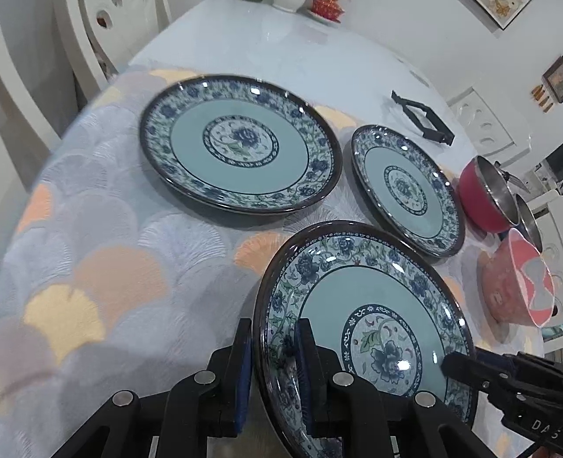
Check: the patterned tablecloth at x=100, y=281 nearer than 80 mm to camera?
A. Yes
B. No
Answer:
B
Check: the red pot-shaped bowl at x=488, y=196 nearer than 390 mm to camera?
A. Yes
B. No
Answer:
A
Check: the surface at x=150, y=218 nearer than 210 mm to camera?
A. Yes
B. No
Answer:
A
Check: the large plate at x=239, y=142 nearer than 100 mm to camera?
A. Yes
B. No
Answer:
B
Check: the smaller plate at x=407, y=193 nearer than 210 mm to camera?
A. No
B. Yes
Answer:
A
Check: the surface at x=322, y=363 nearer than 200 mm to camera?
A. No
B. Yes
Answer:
B
